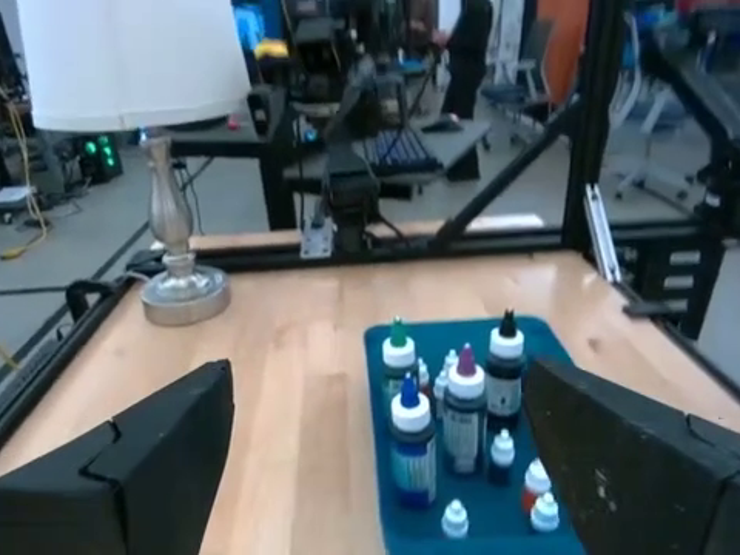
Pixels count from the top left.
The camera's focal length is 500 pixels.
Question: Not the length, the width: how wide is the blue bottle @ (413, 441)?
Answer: 3.1 centimetres or so.

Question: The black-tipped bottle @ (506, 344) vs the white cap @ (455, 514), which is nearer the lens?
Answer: Going with the white cap.

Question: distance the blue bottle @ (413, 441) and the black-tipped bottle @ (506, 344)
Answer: Somewhere around 12.4 centimetres.

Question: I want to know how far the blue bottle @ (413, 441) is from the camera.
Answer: Close to 35.5 centimetres.

